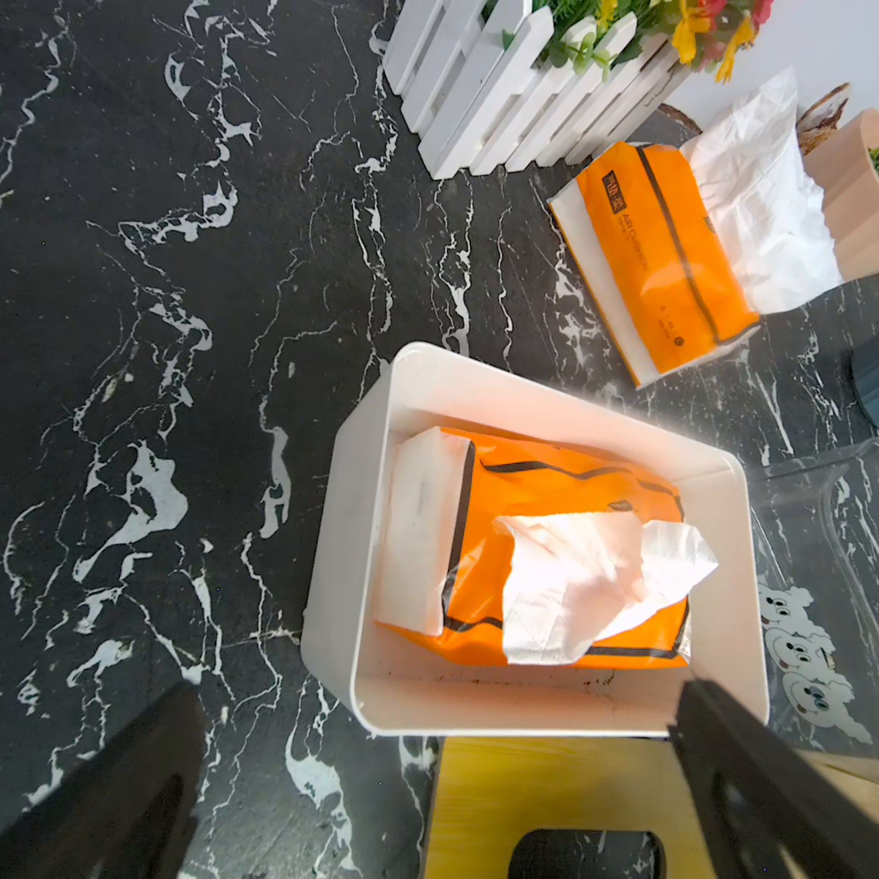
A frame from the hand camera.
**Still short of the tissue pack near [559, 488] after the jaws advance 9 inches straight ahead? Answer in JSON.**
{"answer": false}

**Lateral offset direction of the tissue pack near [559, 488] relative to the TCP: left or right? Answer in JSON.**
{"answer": "right"}

